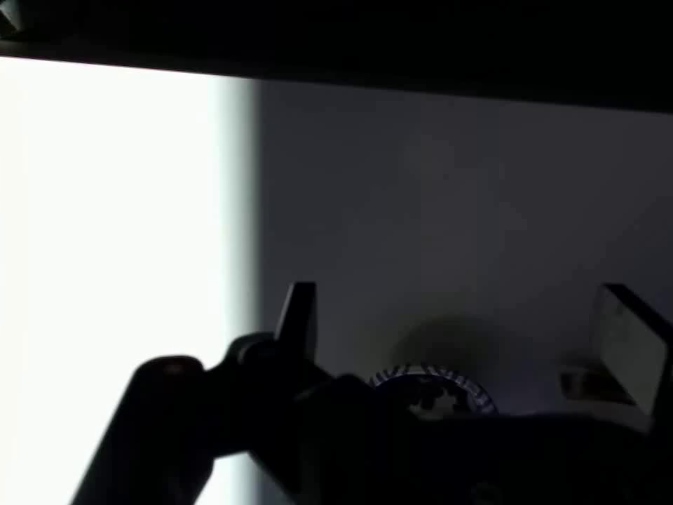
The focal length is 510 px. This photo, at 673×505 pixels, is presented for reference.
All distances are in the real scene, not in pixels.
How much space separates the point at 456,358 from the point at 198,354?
278 mm

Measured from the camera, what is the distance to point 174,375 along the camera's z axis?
105mm

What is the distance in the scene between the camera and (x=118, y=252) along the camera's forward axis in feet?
1.752

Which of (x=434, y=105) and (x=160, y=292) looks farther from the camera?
(x=160, y=292)

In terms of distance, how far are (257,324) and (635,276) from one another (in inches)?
14.28

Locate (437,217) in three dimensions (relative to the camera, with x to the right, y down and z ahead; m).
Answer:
(0.091, -0.032, 0.457)

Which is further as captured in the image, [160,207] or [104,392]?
[104,392]

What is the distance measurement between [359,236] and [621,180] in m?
0.227

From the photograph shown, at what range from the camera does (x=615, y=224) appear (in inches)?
16.97

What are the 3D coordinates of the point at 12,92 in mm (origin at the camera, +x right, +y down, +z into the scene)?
(-295, -147, 484)

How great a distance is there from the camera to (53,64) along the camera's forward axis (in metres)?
0.466

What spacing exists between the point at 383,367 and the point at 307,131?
0.251m

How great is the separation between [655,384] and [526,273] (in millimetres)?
350

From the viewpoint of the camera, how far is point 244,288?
0.525 m

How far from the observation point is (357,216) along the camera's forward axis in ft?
1.547

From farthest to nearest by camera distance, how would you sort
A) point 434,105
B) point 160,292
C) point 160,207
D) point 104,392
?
point 104,392 > point 160,292 > point 160,207 > point 434,105

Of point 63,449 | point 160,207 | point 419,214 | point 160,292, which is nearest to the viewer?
point 419,214

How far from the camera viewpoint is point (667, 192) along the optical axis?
413 millimetres

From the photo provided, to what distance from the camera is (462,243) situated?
46.3 centimetres

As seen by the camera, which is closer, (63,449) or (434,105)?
(434,105)

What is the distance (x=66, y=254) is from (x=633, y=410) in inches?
23.47

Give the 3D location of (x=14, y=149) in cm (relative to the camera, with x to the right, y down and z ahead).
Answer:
(-30.8, -9.9, 50.7)

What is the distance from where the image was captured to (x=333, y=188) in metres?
0.464
